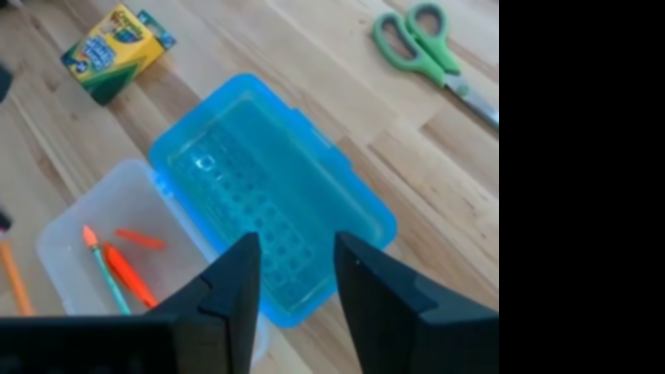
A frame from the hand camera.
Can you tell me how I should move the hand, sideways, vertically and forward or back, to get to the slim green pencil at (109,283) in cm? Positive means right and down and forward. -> -17.1, 15.1, 18.3
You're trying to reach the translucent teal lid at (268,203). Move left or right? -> left
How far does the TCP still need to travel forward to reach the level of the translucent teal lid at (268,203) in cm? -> 20.9
